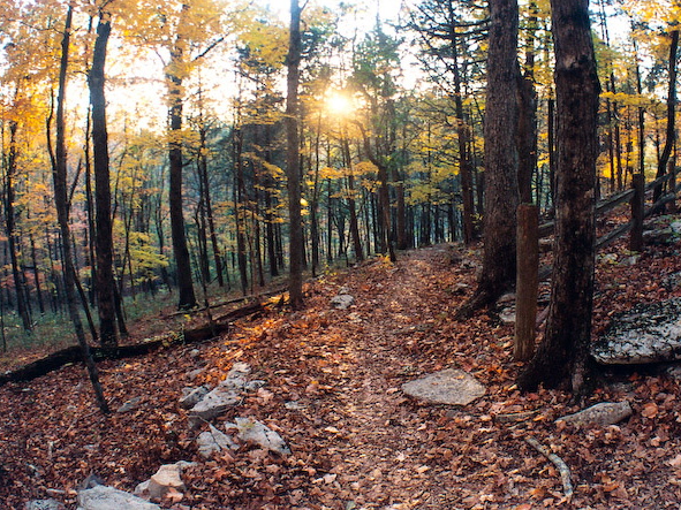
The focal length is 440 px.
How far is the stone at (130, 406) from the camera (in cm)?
655.9
